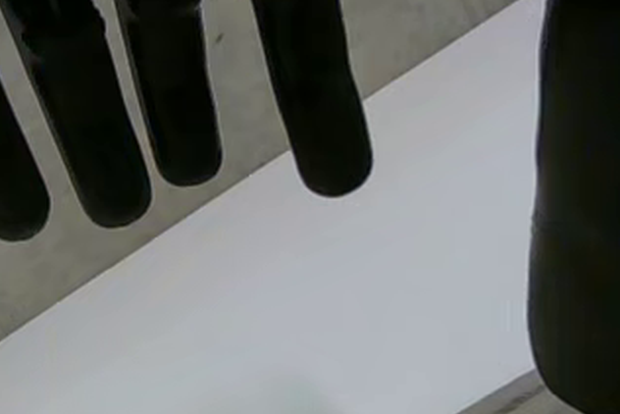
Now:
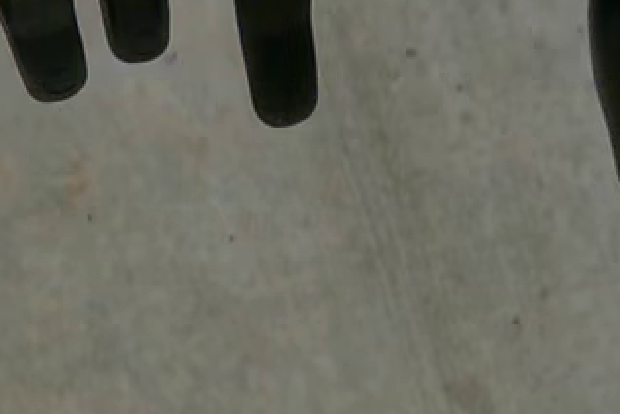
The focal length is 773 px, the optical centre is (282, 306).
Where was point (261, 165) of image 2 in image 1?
out of view
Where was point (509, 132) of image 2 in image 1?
out of view
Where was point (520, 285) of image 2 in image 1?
out of view
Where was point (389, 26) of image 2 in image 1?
out of view
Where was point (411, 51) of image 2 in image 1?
out of view
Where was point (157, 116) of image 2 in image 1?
out of view
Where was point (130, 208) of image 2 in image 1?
out of view
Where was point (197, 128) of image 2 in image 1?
out of view
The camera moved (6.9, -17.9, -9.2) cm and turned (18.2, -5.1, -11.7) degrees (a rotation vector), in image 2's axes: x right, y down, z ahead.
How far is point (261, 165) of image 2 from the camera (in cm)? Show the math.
In image 1: out of view, so can't triangulate
Depth ≈ 68.6 cm
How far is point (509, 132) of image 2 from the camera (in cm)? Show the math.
In image 1: out of view, so can't triangulate
Depth ≈ 73.1 cm
